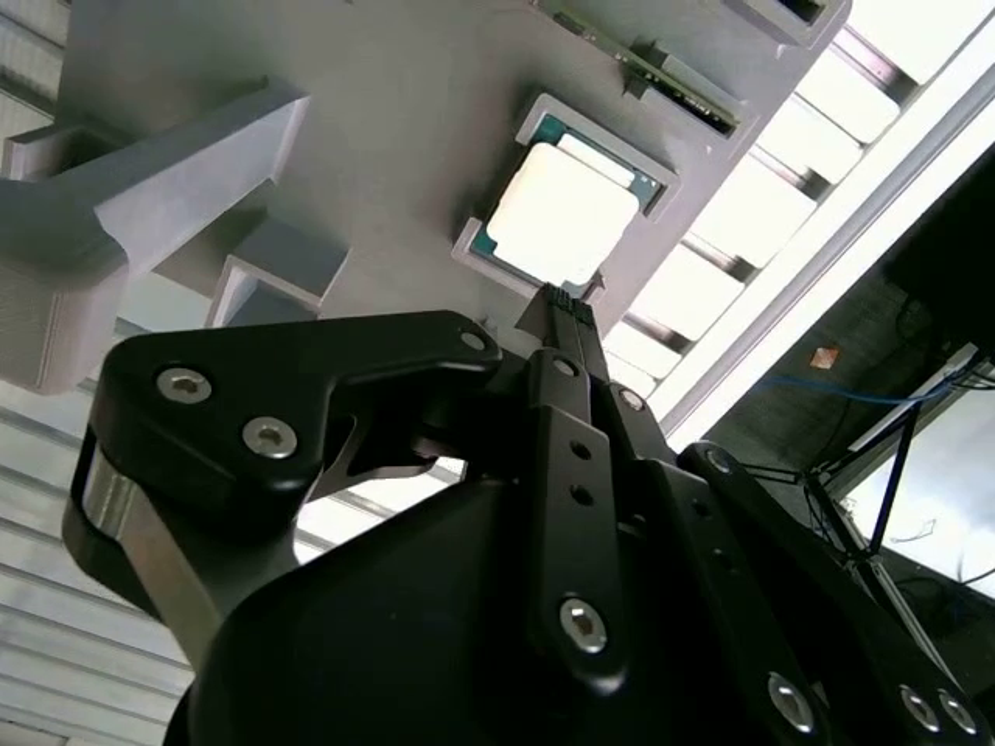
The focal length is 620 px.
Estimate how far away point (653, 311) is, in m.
0.257
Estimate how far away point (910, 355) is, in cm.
121.0
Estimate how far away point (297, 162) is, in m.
0.221
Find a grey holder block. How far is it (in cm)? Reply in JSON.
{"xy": [277, 278], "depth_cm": 20.2}
